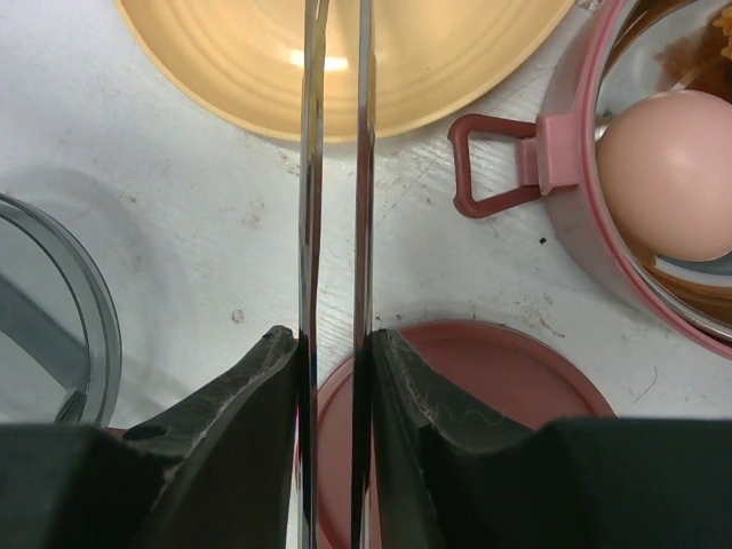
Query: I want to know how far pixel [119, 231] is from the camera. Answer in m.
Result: 0.240 metres.
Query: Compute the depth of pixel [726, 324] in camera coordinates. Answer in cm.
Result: 15.9 centimetres.
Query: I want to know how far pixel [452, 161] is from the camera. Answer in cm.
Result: 21.1 centimetres.
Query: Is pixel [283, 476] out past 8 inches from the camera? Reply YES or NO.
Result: NO.
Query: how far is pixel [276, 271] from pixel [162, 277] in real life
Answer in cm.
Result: 5.9 centimetres.
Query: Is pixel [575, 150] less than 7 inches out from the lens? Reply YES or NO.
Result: YES.
